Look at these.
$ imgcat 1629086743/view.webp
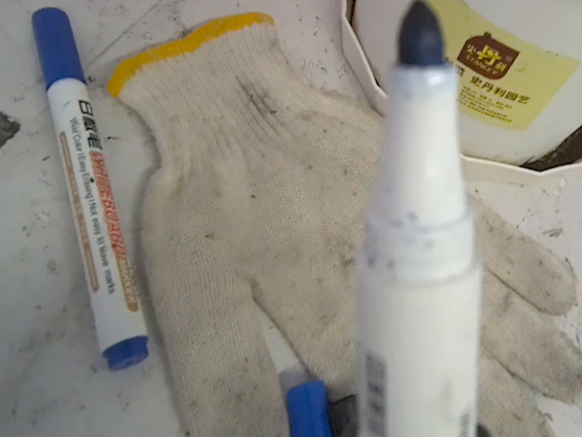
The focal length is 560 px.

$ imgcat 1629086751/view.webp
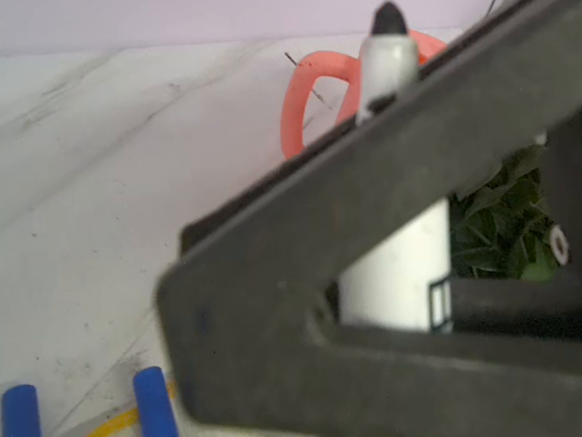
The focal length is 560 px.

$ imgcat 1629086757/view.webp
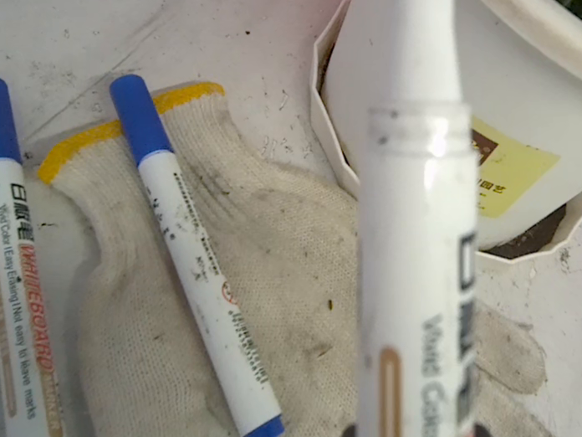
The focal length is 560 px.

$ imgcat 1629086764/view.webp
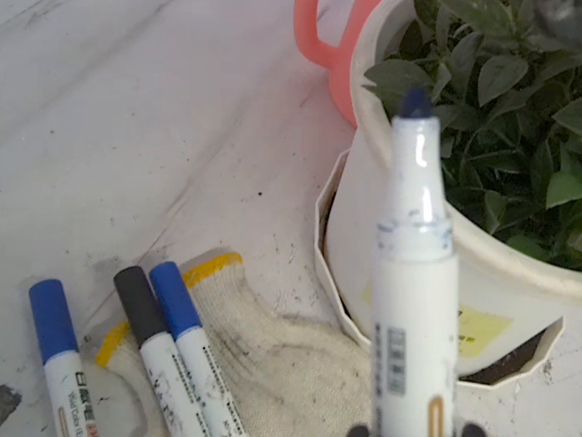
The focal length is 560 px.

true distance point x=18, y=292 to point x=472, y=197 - 216 millimeters
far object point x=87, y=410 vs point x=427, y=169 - point x=87, y=410
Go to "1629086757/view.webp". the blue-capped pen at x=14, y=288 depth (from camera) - 203 millimeters
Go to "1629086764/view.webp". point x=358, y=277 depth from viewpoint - 283 millimeters
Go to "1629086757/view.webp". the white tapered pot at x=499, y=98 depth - 170 millimeters
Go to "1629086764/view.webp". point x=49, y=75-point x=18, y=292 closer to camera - point x=18, y=292
